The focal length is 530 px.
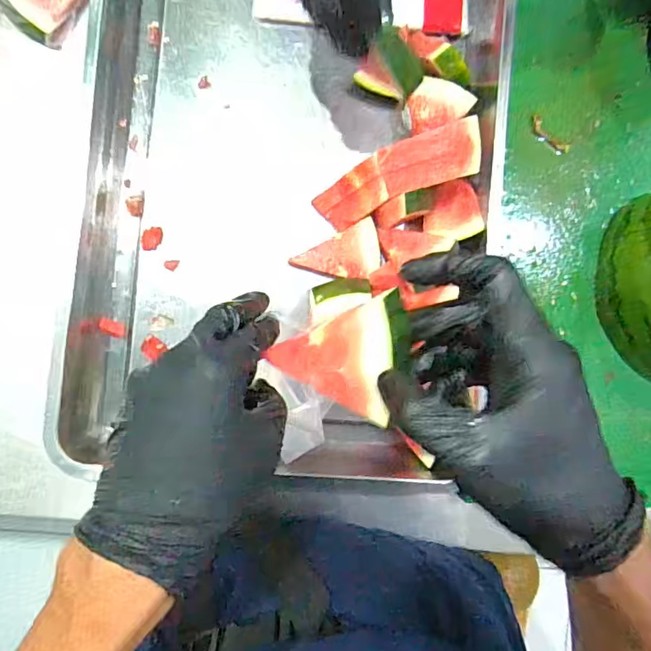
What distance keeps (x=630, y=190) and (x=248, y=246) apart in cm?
39.7

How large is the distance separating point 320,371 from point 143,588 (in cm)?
12.7

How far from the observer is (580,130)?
0.552 meters

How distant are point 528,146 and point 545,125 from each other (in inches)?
1.23

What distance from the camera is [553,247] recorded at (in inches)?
21.13

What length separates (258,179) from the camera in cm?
53.1

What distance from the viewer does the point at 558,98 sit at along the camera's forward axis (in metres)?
0.544

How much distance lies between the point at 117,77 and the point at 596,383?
0.564 m

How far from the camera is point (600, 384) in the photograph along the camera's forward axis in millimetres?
555

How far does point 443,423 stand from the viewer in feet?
0.781

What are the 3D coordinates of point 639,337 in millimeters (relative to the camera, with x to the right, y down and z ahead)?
(307, 11, 522)

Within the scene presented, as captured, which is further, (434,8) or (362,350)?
(434,8)

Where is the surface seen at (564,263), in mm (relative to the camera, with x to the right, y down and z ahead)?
(243, -63, 540)

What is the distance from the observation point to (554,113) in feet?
1.804

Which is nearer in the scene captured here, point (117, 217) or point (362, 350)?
point (362, 350)

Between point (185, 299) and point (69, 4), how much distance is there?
28.7cm

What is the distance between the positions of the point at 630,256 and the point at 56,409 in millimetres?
544

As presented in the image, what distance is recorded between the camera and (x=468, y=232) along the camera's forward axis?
496mm

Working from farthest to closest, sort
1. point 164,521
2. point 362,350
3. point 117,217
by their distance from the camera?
point 117,217, point 362,350, point 164,521

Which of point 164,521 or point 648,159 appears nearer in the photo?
point 164,521

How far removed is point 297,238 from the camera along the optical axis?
20.88 inches

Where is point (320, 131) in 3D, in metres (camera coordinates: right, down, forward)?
(-0.005, -0.196, 0.534)

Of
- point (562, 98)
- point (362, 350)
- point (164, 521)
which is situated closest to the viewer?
point (164, 521)
